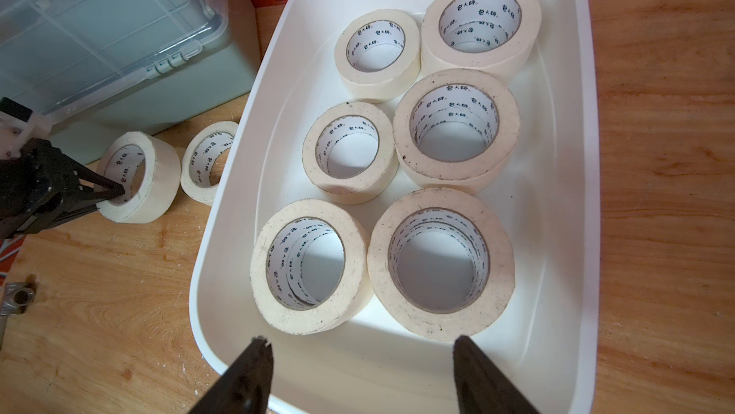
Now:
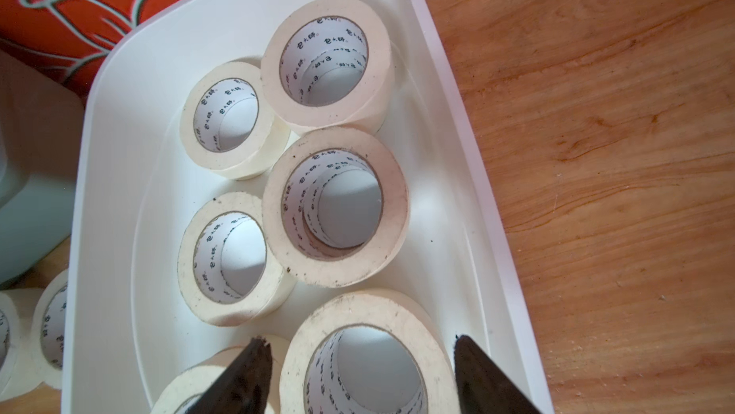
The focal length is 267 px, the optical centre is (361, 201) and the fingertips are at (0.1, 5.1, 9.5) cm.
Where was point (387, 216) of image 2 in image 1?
[497, 144]
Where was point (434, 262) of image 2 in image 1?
[507, 213]
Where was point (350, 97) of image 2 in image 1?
[493, 52]
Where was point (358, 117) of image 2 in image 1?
[493, 70]
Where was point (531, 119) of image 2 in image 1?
[639, 132]
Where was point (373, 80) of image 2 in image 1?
[517, 44]
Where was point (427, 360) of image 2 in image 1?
[497, 250]
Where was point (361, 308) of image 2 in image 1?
[454, 199]
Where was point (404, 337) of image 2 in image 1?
[483, 229]
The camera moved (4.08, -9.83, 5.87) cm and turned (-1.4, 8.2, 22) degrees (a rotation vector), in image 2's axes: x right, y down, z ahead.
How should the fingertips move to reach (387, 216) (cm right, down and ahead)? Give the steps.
Same point in image 1: (497, 144)
Lens distortion: small
Without the rotation = (497, 144) rotated by (1.4, -8.2, -22) degrees = (423, 103)
Shift in y = 103 - 216 = -113 px
Pixels from centre = 103 - 201 = -98 px
Depth = (focal length * move down - pixels from centre * move ahead) / shift = (267 * (-9.83) - (-98) * 5.87) / (-113) = (-2624.61 - (-575.26)) / (-113) = -2049.35 / (-113) = 18.1 cm
Right of the camera = (x - centre x) * depth / focal length = (387 - 361) * 18.1 / 267 = 1.8 cm
Down from the camera = (y - centre y) * depth / focal length = (216 - 201) * 18.1 / 267 = 1.0 cm
Offset = (right, down, depth) - fingertips = (1.8, 1.0, 18.1) - (0.1, 5.1, 9.5) = (1.7, -4.1, 8.6) cm
If I closed now, would that point be between the fingertips? no
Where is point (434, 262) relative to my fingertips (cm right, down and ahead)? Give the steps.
Same point in image 1: (507, 213)
Lens distortion: small
Without the rotation = (507, 213) rotated by (1.4, -8.2, -22) degrees = (455, 161)
Shift in y = 161 - 262 = -101 px
Pixels from centre = 161 - 201 = -40 px
Depth = (focal length * move down - pixels from centre * move ahead) / shift = (267 * (-9.83) - (-40) * 5.87) / (-101) = (-2624.61 - (-234.8)) / (-101) = -2389.81 / (-101) = 23.7 cm
Right of the camera: about 6.5 cm
Down from the camera: about 5.0 cm
Offset = (right, down, depth) - fingertips = (6.5, 5.0, 23.7) - (0.1, 5.1, 9.5) = (6.4, -0.1, 14.2) cm
If I closed now, would that point be between the fingertips? no
